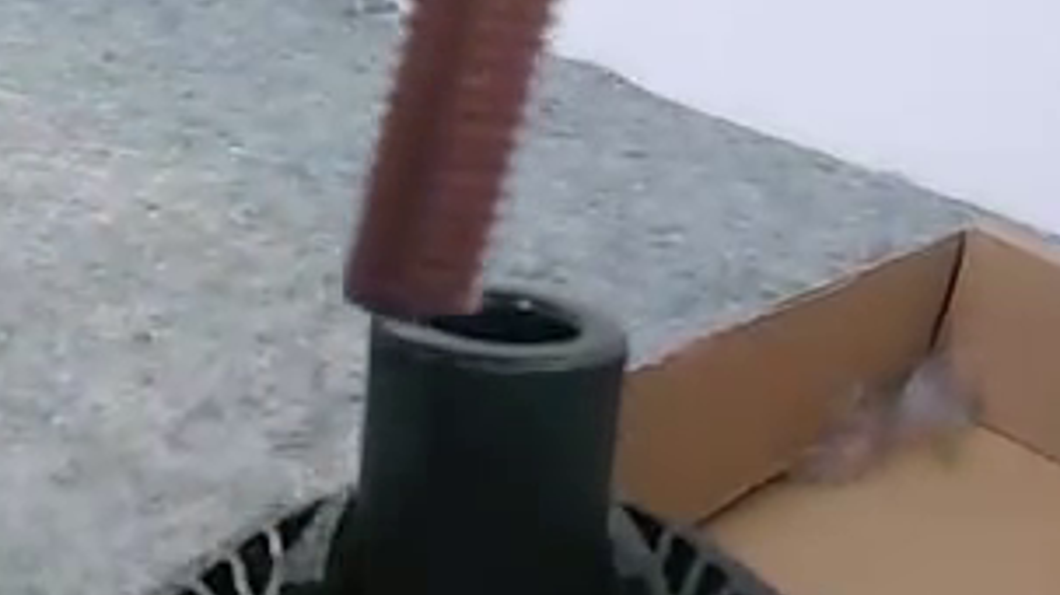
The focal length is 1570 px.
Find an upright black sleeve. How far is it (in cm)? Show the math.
Location: (481, 418)
Endpoints: (339, 547), (611, 565)
Size in the image = sqrt((611 - 339)^2 + (565 - 547)^2) = 273 px
Actual size: about 2.0 cm
Distance from the camera = focal length * actual size / size in the image = 1570 * 2.0 / 273 = 11.5 cm
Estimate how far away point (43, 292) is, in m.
0.338
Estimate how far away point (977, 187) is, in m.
0.461
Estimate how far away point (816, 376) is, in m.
0.304
